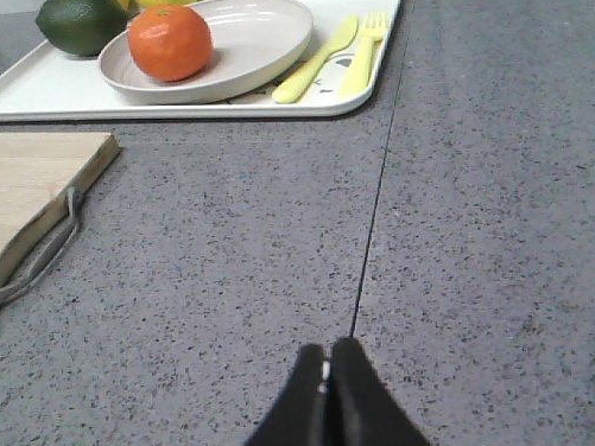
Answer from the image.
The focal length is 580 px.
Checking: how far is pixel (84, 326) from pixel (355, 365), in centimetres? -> 26.3 centimetres
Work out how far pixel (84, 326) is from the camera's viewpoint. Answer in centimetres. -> 32.8 centimetres
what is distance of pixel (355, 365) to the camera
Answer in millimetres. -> 100 millimetres
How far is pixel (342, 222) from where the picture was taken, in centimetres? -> 35.6 centimetres
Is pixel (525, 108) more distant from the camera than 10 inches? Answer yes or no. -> yes
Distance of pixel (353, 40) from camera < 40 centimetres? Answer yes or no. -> no
